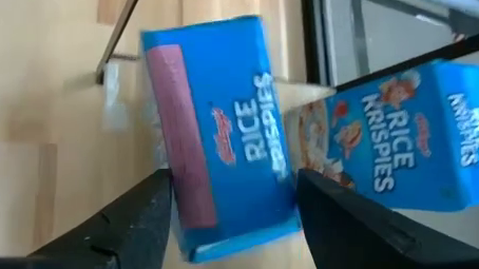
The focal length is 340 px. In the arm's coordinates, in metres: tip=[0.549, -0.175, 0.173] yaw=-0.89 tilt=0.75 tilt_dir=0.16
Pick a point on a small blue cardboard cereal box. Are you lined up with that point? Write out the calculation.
Small blue cardboard cereal box: pixel (217, 152)
Going straight down, the gripper lands at: (242, 187)
Error right in the picture: about -0.011 m
Error up in the picture: about 0.009 m
Picture right, in the arm's axes = (cos(yaw), sin(yaw)) = (cos(-0.89), sin(-0.89)) = (0.629, -0.777)
Picture up, in the arm's axes = (-sin(yaw), cos(yaw)) = (0.777, 0.629)
Move = error right * picture right + error up * picture up = -0.011 * (0.629, -0.777) + 0.009 * (0.777, 0.629) = (0.000, 0.014) m
New position = tip + move = (0.549, -0.175) + (0.000, 0.014) = (0.549, -0.161) m
Length of the move = sqrt(0.000^2 + 0.014^2) = 0.014 m
Lined up (within 0.02 m)? 0.014 < 0.02, so yes
